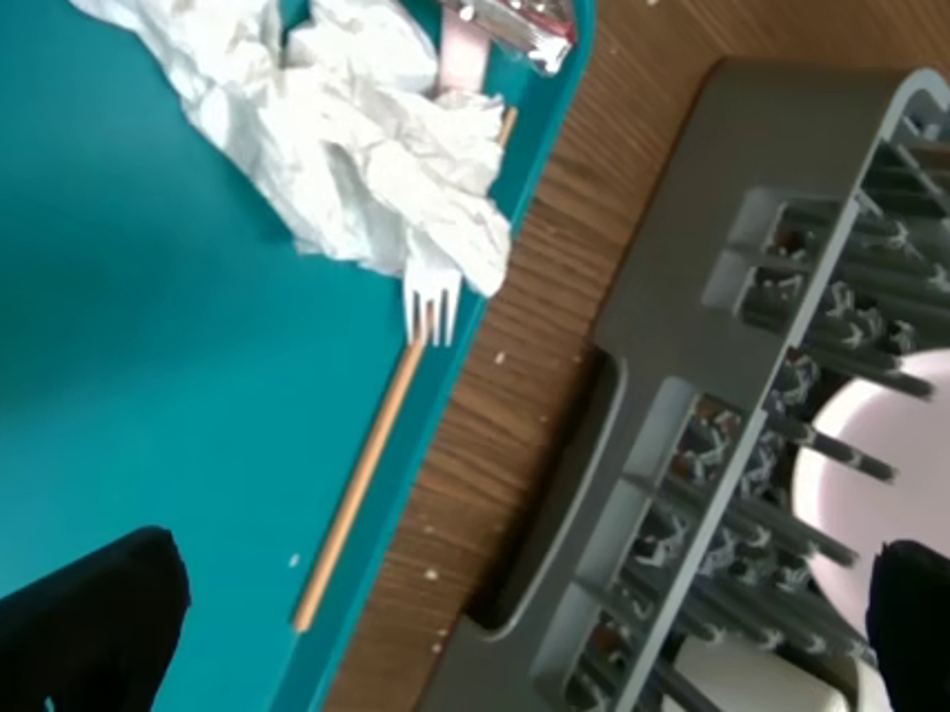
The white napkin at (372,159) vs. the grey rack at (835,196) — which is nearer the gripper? the white napkin
